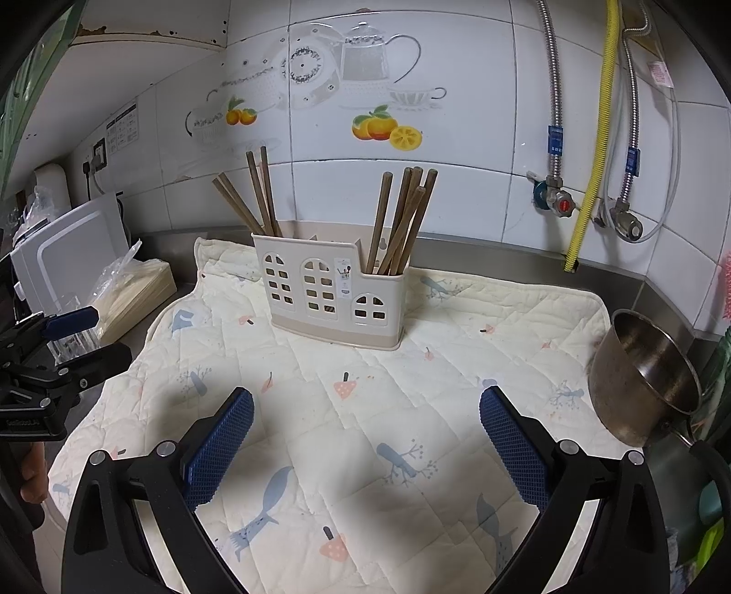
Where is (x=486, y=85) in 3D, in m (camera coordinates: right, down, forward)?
(0.165, -0.305, 0.261)

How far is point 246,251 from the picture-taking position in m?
0.438

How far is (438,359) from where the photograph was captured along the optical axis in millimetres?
345

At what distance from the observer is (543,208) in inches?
13.05

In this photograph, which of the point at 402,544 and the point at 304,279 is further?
the point at 304,279

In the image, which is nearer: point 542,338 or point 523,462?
point 523,462

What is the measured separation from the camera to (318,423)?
26.8 cm

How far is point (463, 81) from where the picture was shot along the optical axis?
26.7cm

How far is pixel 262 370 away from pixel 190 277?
35.6 cm

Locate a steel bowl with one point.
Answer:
(649, 375)

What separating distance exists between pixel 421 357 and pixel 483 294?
0.474 feet

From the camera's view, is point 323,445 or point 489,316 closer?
point 323,445

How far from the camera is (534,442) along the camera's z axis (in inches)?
2.72

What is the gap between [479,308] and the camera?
0.401m

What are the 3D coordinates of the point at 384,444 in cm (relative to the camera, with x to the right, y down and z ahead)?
(1.9, 12.7, 24.7)

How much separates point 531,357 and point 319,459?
0.300 m

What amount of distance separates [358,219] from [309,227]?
94 millimetres

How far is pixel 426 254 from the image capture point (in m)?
0.402
